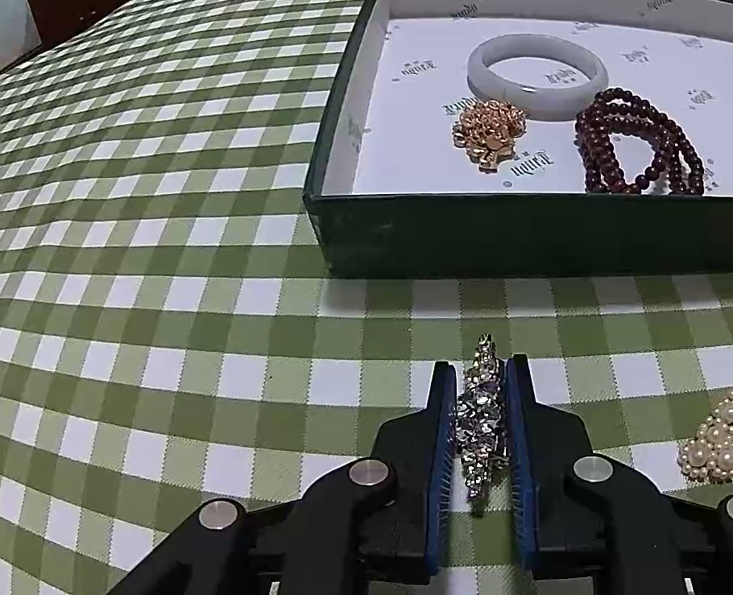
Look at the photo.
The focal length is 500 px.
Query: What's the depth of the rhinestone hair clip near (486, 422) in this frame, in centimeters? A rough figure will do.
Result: 11 cm.
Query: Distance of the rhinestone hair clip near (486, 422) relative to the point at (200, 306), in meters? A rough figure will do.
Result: 0.10 m.
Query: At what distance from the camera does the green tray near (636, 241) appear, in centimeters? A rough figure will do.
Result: 13 cm.
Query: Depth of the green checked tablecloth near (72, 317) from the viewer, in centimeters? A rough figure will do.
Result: 17 cm.
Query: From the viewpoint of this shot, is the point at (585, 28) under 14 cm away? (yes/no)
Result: No.
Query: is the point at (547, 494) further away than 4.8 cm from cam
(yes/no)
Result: Yes.
